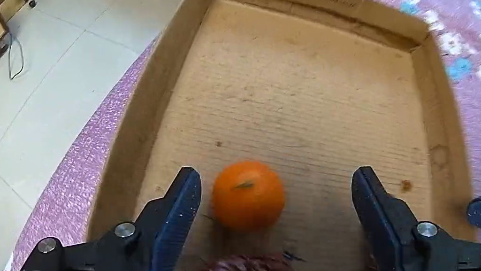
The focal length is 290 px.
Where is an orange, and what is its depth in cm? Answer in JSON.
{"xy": [247, 192], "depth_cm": 12.5}
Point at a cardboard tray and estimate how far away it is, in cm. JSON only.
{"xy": [317, 82], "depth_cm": 20.8}
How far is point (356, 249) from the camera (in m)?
0.147
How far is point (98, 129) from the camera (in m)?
0.164
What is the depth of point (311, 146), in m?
0.179
